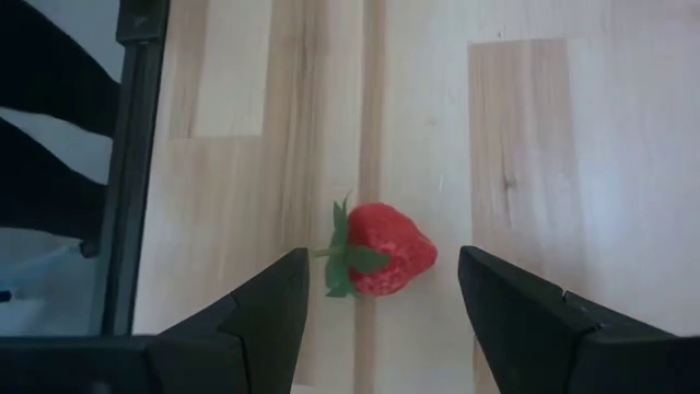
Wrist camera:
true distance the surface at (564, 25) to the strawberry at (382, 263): 0.119m
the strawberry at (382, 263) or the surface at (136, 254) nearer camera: the strawberry at (382, 263)
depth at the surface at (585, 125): 0.132m
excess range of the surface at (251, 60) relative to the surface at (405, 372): 0.031m
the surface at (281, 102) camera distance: 0.154m
